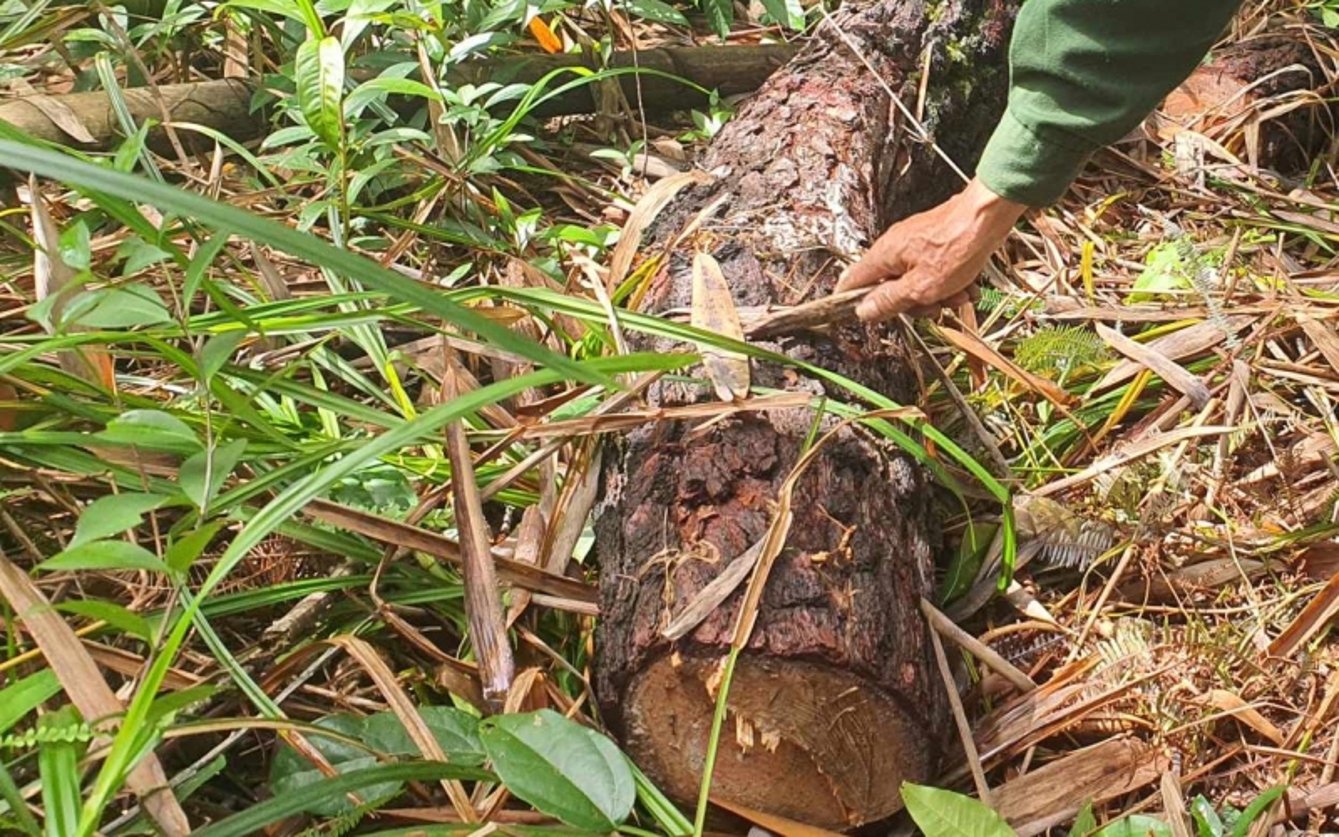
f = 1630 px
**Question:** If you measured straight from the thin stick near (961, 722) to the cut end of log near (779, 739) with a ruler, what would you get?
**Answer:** 0.16 meters.

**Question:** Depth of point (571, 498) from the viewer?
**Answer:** 1.25 meters.

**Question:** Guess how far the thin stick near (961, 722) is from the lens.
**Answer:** 1.20 meters.

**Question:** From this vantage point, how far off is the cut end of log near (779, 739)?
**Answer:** 1.11 meters.

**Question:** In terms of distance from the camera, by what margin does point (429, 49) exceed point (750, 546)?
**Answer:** 0.48 meters.

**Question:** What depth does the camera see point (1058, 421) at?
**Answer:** 1.47 meters.

